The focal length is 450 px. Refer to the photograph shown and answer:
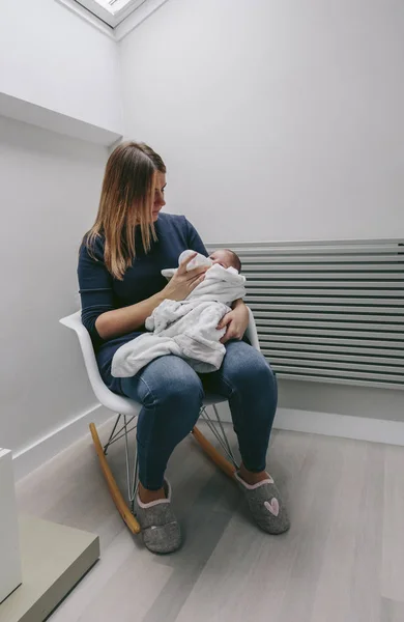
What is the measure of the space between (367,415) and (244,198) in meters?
0.94

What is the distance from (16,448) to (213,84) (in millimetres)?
1498

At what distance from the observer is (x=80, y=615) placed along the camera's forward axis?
0.95 meters

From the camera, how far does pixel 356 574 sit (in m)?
1.02

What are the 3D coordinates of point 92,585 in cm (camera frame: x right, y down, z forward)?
(-25, 63, 103)

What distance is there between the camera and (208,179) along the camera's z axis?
1803 millimetres

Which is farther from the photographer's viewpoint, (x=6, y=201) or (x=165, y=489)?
(x=6, y=201)

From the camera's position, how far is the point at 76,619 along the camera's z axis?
939 mm

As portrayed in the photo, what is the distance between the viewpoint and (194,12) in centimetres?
173

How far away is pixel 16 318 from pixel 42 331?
0.12 meters

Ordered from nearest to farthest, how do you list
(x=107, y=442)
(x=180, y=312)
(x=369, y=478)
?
(x=180, y=312) → (x=369, y=478) → (x=107, y=442)

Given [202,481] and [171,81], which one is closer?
[202,481]

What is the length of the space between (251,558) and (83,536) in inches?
16.3

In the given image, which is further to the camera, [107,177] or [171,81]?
[171,81]

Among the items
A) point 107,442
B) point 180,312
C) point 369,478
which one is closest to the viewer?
point 180,312

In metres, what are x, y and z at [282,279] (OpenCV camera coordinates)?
(0.30, -0.12, 1.69)

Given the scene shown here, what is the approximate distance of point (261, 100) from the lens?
167cm

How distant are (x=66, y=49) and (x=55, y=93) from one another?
20 centimetres

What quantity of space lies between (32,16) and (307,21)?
92 centimetres

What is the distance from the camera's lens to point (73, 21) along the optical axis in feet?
5.31

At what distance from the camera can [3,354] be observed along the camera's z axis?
1.45 meters

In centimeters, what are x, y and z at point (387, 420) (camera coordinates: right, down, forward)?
(67, 40, 164)

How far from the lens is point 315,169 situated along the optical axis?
162 centimetres
